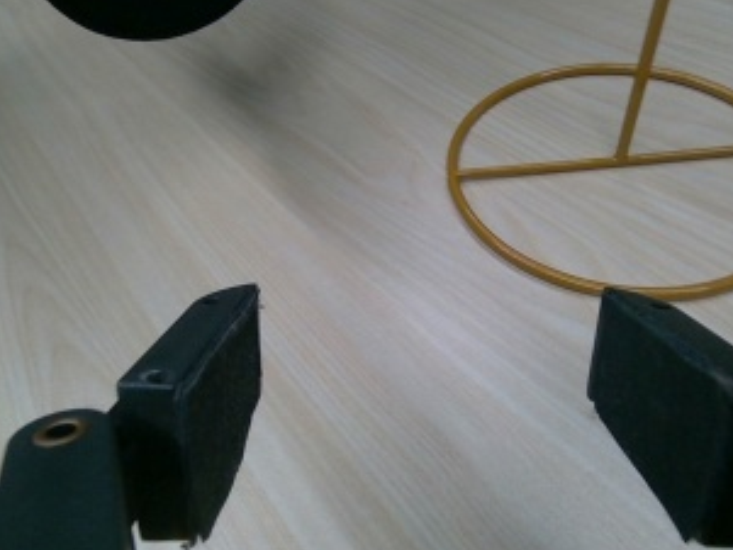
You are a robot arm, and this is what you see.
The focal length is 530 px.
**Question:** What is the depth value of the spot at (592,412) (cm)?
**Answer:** Depth: 17.9 centimeters.

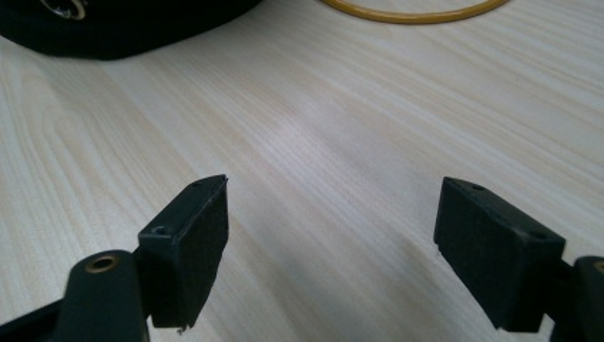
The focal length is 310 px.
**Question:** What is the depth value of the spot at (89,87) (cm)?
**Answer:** Depth: 18.0 centimeters.

